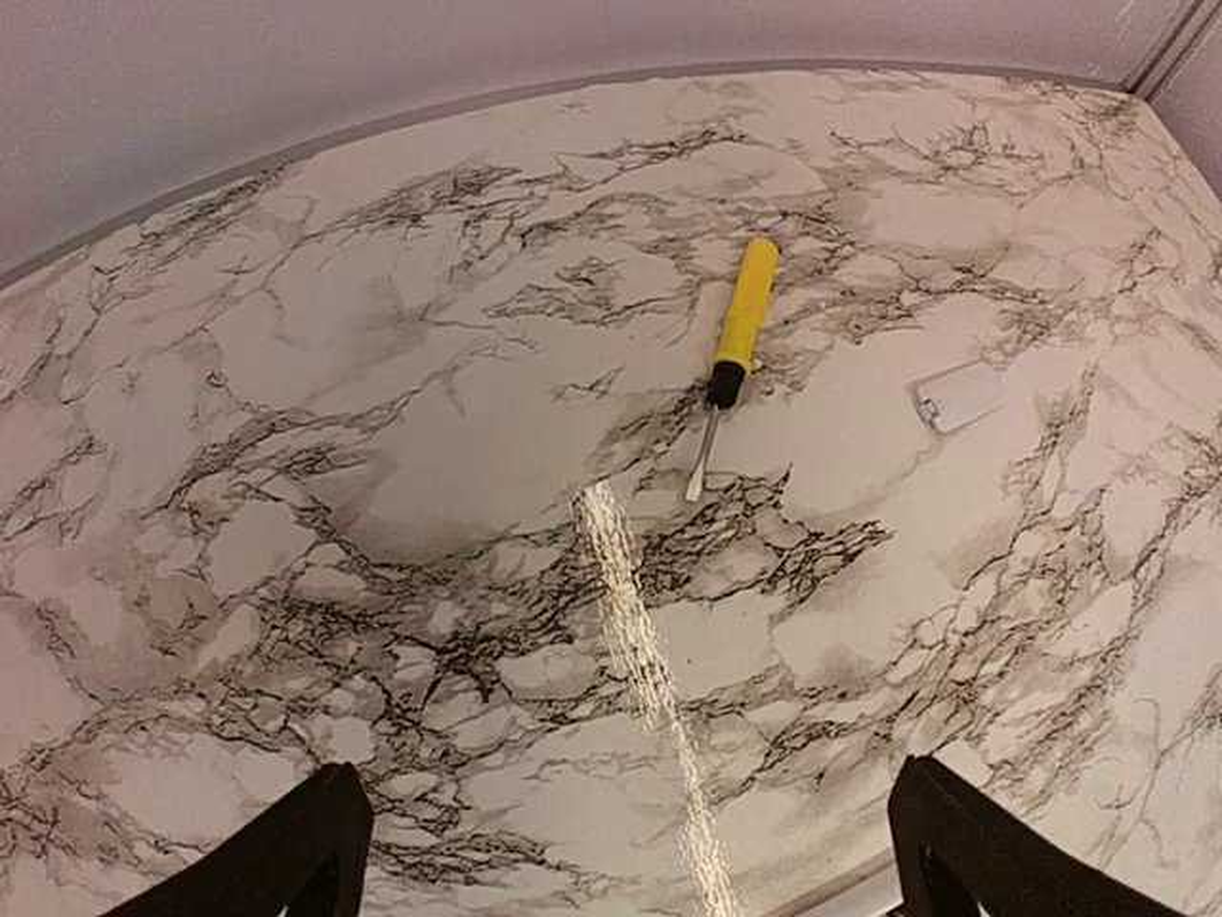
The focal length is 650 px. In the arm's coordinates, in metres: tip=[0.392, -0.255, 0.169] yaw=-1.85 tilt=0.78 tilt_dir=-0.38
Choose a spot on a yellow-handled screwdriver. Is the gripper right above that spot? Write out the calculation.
Yellow-handled screwdriver: at (732, 363)
Going straight down, the gripper lands at: (597, 745)
Gap right in the picture: about 0.062 m
Gap up in the picture: about 0.162 m
Picture right, in the arm's axes = (cos(yaw), sin(yaw)) = (cos(-1.85), sin(-1.85)) = (-0.276, -0.961)
Picture up, in the arm's axes = (-sin(yaw), cos(yaw)) = (0.961, -0.276)
Move = gap right * picture right + gap up * picture up = 0.062 * (-0.276, -0.961) + 0.162 * (0.961, -0.276) = (0.139, -0.104) m
Target = tip + move = (0.392, -0.255) + (0.139, -0.104) = (0.531, -0.359) m
Distance to move = sqrt(0.139^2 + (-0.104)^2) = 0.174 m
Lined up (within 0.02 m)? 0.174 >= 0.02, so no
